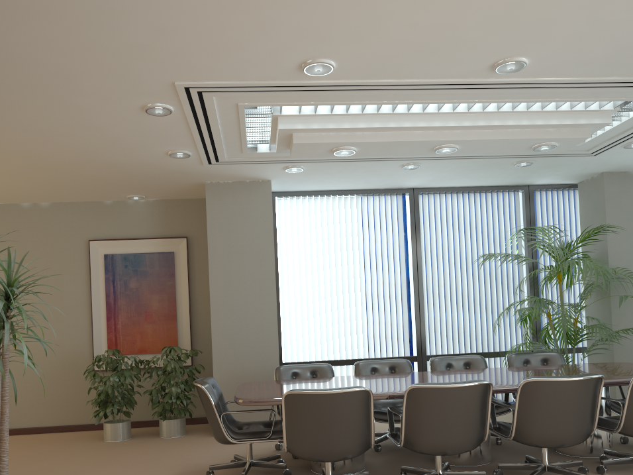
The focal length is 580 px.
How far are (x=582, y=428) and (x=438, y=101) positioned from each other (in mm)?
2739

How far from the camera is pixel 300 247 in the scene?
25.8ft

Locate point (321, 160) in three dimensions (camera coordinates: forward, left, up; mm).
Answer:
(6375, -52, 810)

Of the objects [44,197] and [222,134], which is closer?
[222,134]

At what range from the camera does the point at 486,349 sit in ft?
26.1

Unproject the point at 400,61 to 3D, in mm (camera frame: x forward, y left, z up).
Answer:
(4082, -559, 1164)

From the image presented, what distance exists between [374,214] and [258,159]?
2.35m

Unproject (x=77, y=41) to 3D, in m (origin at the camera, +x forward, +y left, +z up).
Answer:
(3.57, 1.40, 1.14)

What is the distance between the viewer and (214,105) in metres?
4.65

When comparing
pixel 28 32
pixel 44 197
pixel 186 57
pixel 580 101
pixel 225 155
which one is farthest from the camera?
pixel 44 197

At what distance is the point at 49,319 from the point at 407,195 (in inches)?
199

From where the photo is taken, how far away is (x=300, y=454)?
13.4ft

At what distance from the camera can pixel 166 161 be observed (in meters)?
6.17

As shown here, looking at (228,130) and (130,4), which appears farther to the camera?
(228,130)

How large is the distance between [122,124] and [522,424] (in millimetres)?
3987

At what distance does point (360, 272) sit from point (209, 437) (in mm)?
2920

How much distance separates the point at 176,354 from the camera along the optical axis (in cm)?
766

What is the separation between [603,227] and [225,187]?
4.48 meters

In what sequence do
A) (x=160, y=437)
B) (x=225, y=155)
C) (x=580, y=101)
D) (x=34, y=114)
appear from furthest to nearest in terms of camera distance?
(x=160, y=437)
(x=225, y=155)
(x=580, y=101)
(x=34, y=114)

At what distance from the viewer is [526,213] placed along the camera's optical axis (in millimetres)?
8147

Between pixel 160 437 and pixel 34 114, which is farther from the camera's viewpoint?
pixel 160 437

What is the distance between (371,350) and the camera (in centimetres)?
777

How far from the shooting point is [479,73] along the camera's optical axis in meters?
4.35
